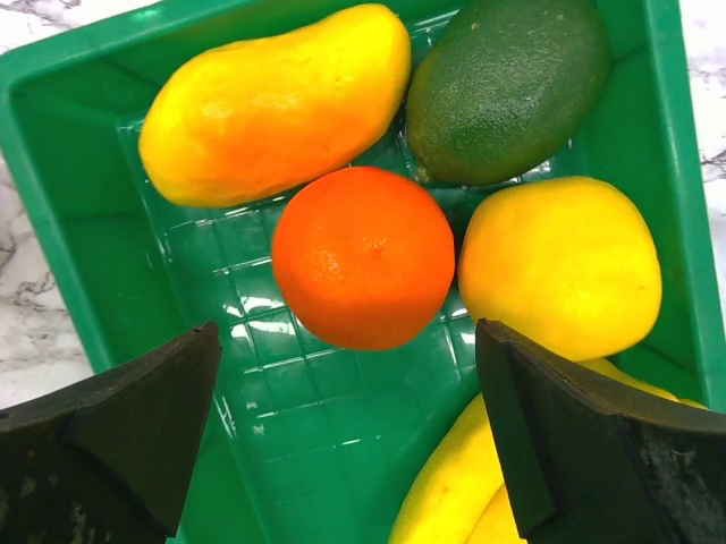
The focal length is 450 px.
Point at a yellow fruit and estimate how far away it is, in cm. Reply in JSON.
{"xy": [558, 265], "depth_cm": 15.2}
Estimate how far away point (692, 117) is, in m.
0.15
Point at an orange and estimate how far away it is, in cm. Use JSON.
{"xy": [364, 240], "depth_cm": 15.8}
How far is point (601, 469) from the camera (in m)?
0.07
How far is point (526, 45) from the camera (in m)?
0.15
